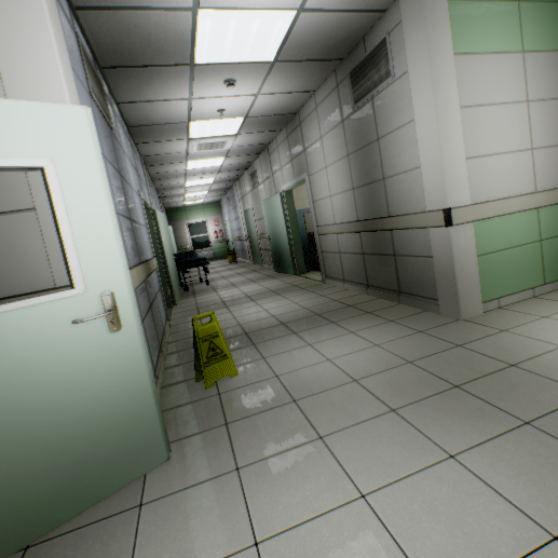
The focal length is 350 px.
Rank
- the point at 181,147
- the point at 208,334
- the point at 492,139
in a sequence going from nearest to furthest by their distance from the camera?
the point at 208,334
the point at 492,139
the point at 181,147

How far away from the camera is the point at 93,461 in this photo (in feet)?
6.09

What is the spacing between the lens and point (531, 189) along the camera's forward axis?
3612 millimetres

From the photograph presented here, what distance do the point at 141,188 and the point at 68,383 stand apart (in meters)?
5.09

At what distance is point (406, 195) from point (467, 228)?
2.61 ft

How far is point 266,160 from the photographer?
907cm

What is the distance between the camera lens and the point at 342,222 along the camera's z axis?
548cm

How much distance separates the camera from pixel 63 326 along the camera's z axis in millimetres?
1763

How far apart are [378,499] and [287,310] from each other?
12.3 ft

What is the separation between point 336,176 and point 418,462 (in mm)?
4518

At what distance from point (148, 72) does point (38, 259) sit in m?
3.04

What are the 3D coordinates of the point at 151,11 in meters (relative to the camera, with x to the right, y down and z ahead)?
(-1.10, -2.34, 2.96)

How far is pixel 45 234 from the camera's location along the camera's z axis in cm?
201

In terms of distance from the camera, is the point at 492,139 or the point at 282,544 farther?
the point at 492,139

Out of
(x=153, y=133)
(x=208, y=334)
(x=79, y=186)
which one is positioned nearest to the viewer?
(x=79, y=186)

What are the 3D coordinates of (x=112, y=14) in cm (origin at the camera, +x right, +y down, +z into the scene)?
(-142, -227, 293)

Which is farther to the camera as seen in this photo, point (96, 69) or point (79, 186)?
point (96, 69)

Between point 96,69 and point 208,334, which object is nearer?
point 208,334

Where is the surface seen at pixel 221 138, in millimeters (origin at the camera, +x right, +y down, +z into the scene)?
(-1168, -2914, 7077)

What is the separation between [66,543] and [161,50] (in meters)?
4.10

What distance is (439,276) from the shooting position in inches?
143

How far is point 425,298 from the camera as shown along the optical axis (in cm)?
397

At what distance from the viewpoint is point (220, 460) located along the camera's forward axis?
81.0 inches
